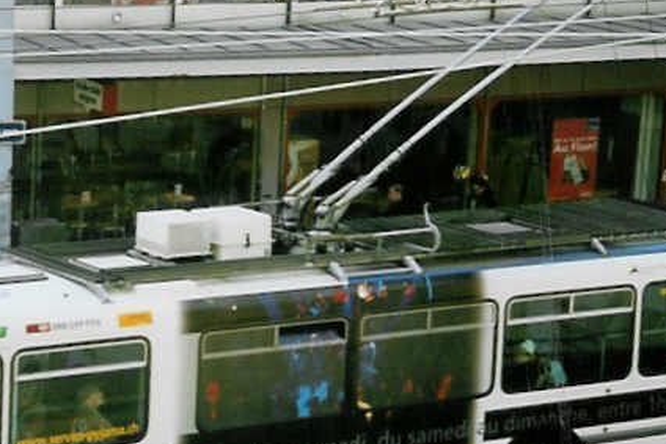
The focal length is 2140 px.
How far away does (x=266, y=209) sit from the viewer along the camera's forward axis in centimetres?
2599

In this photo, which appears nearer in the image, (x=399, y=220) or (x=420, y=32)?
(x=399, y=220)

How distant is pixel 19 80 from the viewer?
23.4 metres

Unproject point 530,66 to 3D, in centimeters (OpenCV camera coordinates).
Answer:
(257, -203, 2815)

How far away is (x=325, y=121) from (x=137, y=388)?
1300 centimetres

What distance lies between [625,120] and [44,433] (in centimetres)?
1747

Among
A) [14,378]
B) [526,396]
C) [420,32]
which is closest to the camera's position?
[14,378]

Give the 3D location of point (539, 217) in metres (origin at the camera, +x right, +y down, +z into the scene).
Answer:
(1.67, -0.04, 17.38)

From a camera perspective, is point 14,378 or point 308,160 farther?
point 308,160

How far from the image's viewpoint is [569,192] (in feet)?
98.0

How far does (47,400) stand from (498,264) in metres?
3.87

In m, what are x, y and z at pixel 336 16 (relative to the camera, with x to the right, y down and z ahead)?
(0.05, -2.47, 25.77)

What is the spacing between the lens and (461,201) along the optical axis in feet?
93.6

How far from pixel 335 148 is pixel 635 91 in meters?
4.98

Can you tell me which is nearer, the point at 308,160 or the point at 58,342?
the point at 58,342

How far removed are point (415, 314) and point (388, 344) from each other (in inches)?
12.1

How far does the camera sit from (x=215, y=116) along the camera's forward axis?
26470 mm

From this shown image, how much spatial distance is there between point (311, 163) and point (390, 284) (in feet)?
38.8

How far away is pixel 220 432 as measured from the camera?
48.6 feet

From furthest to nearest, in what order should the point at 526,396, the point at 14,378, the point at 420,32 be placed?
the point at 420,32 > the point at 526,396 > the point at 14,378

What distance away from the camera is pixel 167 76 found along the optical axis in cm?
2385

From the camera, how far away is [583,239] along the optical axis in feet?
55.3

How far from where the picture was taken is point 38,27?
2373 centimetres
